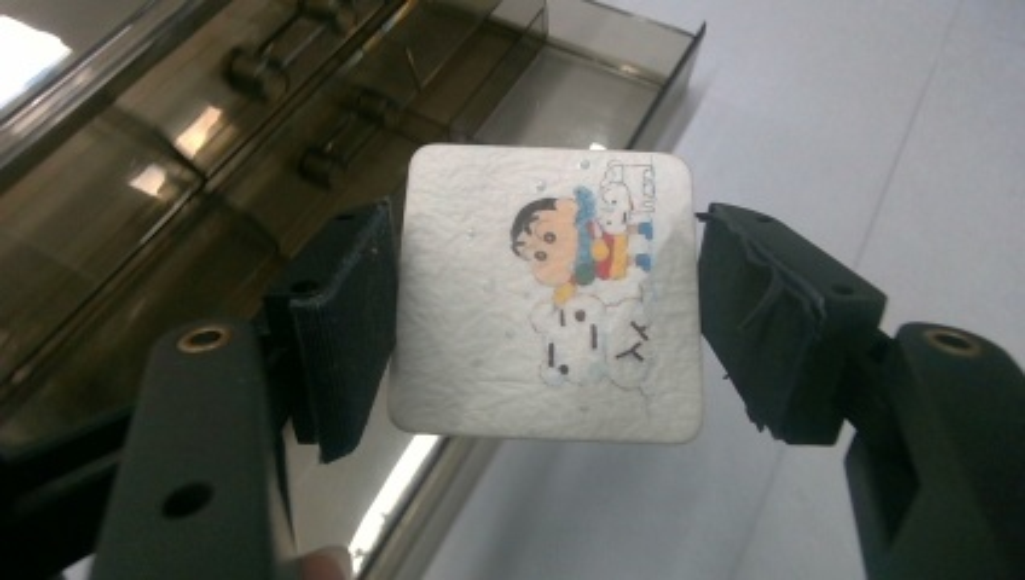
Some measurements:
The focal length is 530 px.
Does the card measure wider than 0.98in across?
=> Yes.
